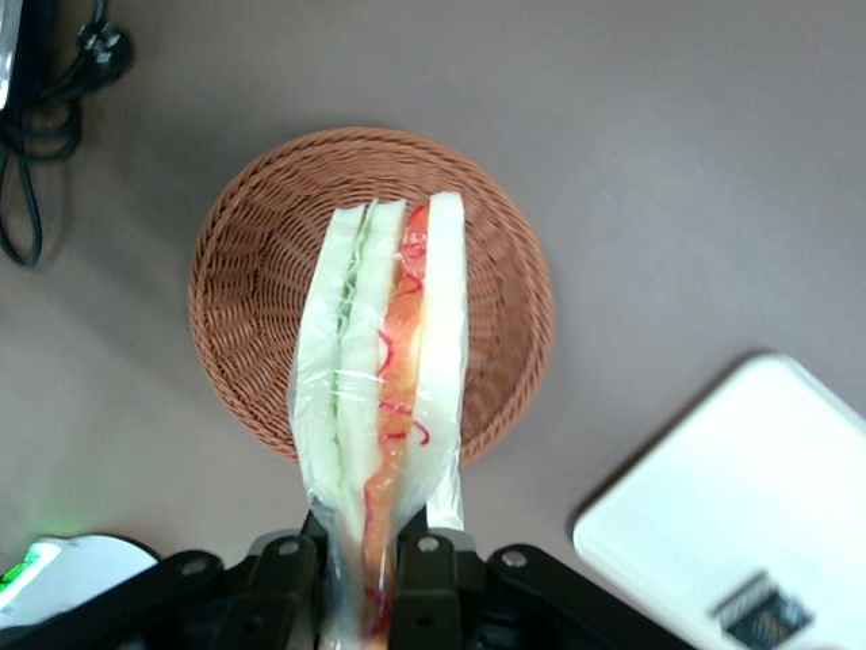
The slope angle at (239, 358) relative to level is 57°.
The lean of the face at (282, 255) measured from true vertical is 88°.
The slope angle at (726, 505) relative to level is 1°.
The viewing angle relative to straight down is 17°.
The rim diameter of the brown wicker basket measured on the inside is 26.4 centimeters.
